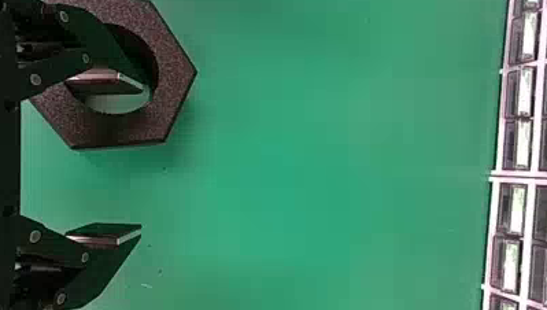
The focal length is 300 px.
Of the surface at (532,81) and the surface at (187,301), which one is farther from the camera? -> the surface at (532,81)
distance from camera to the surface at (347,47)? -> 32.6cm.
Tell which is farther away: the surface at (251,24) or the surface at (135,161). -> The surface at (251,24), it's more distant.
What's the z-distance of the surface at (292,140) from the camera? -> Close to 29.4cm.
How far away from the viewer does the surface at (263,298) sit? -> It's roughly 27.8cm from the lens.
how far is the surface at (347,47) from the surface at (135,161) in real life -> ~24.5cm
How far is the surface at (251,24) away from the surface at (532,81)? -> Just about 41.7cm.
The surface at (263,298) and the surface at (187,301): distance? -> Roughly 7.3cm in a straight line.
